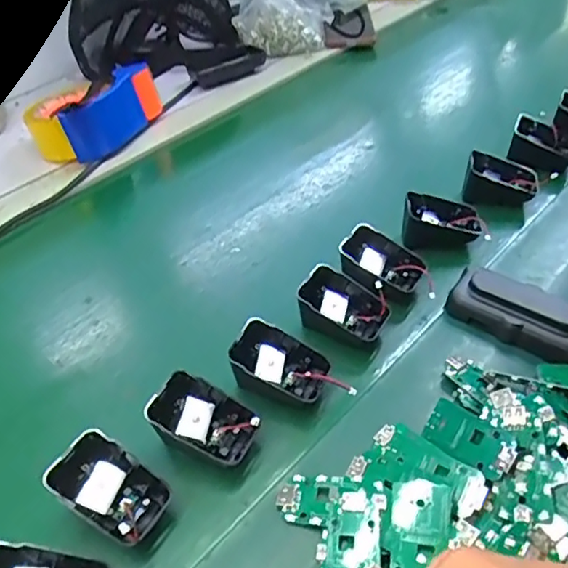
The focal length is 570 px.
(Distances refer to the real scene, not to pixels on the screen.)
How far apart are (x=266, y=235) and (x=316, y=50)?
0.430 m

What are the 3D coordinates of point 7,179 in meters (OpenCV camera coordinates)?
(-0.332, -0.126, 0.688)

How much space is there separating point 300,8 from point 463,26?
0.340 metres

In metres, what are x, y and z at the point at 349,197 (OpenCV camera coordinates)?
(0.067, -0.089, 0.591)

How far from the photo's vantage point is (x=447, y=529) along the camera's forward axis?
1.019 feet

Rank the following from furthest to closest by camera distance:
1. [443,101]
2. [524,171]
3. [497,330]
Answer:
[443,101]
[524,171]
[497,330]

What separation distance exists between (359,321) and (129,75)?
0.424 m

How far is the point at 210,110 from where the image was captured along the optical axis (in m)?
0.770

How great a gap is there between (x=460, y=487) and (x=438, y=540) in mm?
38

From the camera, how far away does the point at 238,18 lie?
0.884m

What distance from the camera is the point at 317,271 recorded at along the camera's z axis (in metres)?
0.462

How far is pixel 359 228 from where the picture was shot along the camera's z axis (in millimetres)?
496

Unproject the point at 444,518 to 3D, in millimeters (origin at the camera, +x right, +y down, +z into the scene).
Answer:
(88, 128, 314)

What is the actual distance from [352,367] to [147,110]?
0.439 metres

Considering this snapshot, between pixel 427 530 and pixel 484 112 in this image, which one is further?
pixel 484 112

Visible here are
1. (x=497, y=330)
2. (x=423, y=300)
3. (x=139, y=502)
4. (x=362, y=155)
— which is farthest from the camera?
(x=362, y=155)

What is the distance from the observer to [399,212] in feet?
1.793

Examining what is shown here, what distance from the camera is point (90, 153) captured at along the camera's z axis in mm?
657

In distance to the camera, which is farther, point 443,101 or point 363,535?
point 443,101

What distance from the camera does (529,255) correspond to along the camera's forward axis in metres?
0.508

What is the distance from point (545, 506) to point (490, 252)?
0.250 meters

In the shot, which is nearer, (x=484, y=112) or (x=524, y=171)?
(x=524, y=171)

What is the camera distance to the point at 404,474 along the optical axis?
13.67 inches
